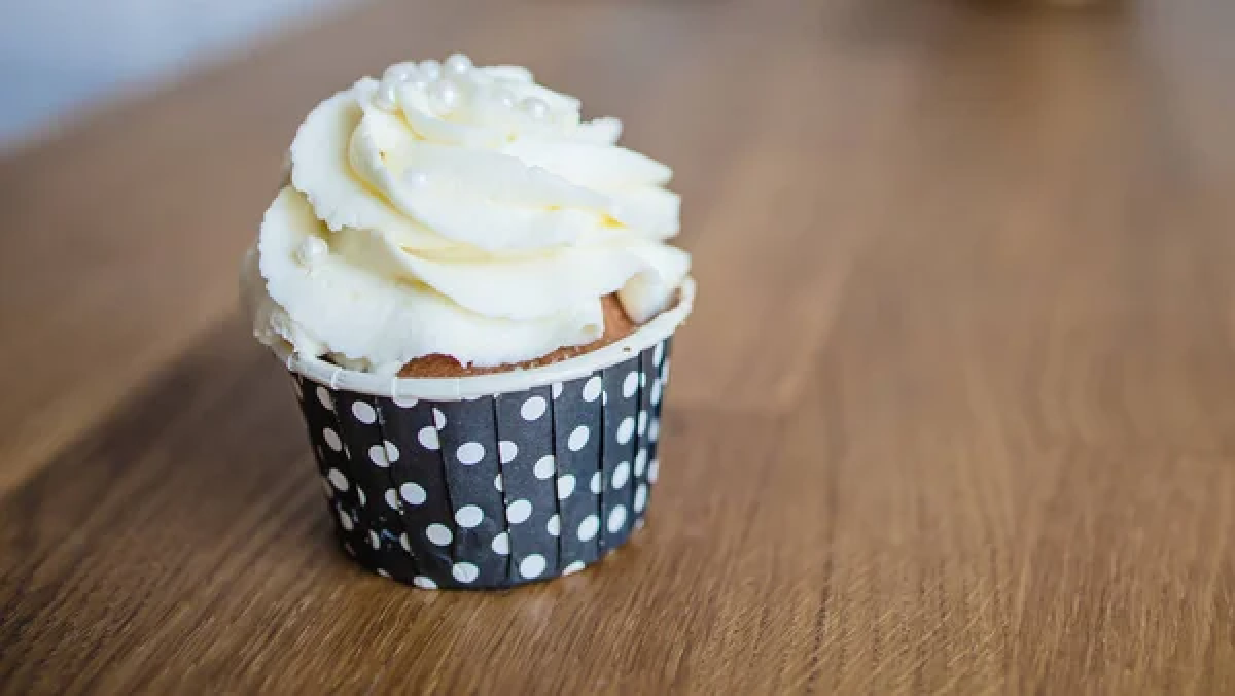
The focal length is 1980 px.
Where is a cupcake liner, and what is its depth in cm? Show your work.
Location: (488, 460)
Endpoints: (324, 489), (657, 435)
Apparent size = sqrt((657 - 324)^2 + (489 - 435)^2) = 337 px
True size: about 5.4 cm
Distance = focal length * true size / apparent size = 1980 * 5.4 / 337 = 31.7 cm
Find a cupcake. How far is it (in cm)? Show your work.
Location: (472, 320)
Endpoints: (431, 60), (513, 583)
Apparent size = sqrt((513 - 431)^2 + (583 - 60)^2) = 529 px
True size: about 8.3 cm
Distance = focal length * true size / apparent size = 1980 * 8.3 / 529 = 31.1 cm
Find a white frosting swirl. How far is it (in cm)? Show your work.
Location: (457, 225)
Endpoints: (260, 237), (676, 204)
Apparent size = sqrt((676 - 260)^2 + (237 - 204)^2) = 417 px
True size: about 6.4 cm
Distance = focal length * true size / apparent size = 1980 * 6.4 / 417 = 30.4 cm
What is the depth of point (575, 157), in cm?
31.9
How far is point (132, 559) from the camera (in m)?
0.328
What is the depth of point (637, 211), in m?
0.319
